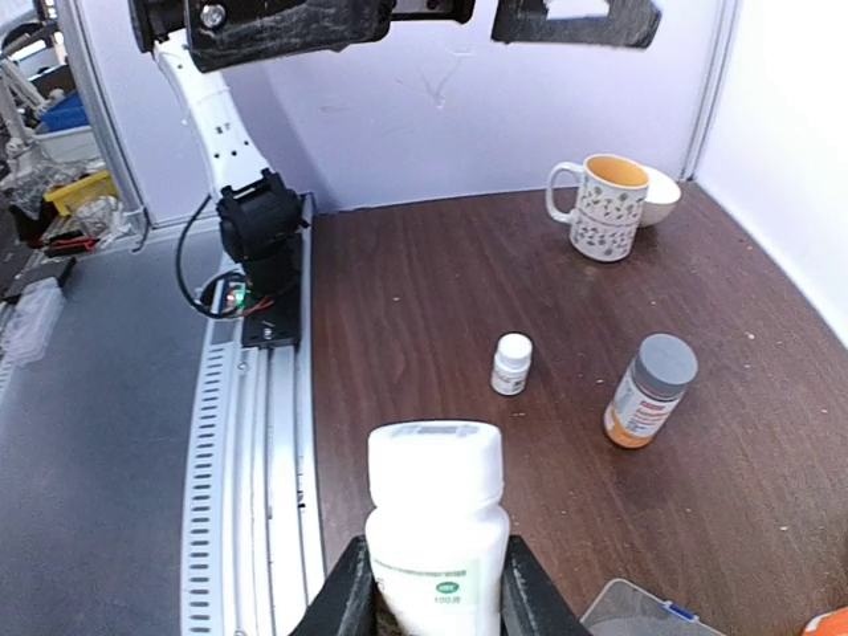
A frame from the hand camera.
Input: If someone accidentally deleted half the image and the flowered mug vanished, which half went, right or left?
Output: right
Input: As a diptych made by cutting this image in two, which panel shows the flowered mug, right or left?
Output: right
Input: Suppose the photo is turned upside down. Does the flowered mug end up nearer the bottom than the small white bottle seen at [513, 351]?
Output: yes
